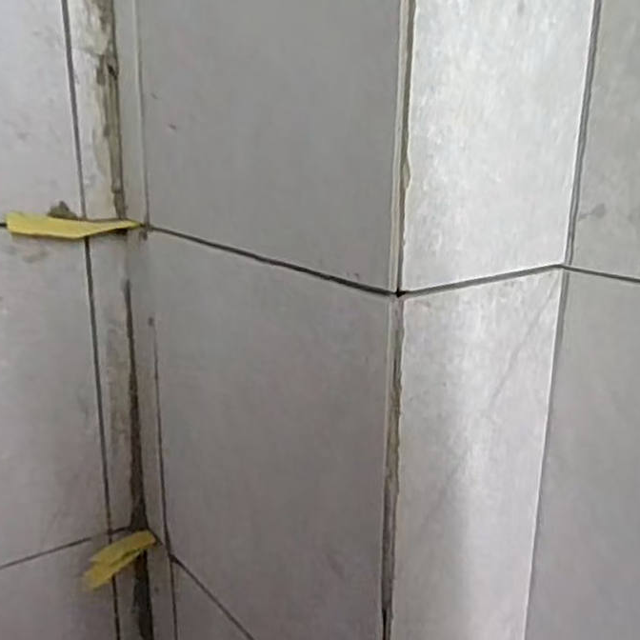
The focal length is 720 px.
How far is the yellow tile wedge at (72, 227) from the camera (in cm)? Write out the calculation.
Opposite edges: (5, 218), (139, 227)
Physical size: about 5.6 cm
Size in pixels = sqrt((139 - 5)^2 + (227 - 218)^2) = 134 px
Depth = focal length * physical size / size in pixels = 720 * 5.6 / 134 = 30.1 cm
